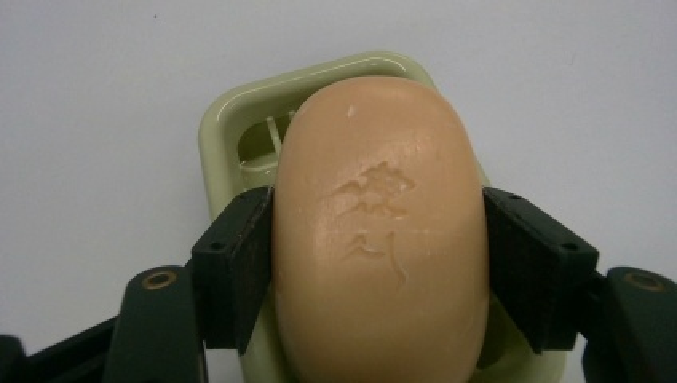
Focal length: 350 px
the surface at 617,88 camera distance - 159 mm.
depth of the surface at 589,264 - 65 mm.
deeper of the surface at 120,177 and the surface at 217,264 - The surface at 120,177.
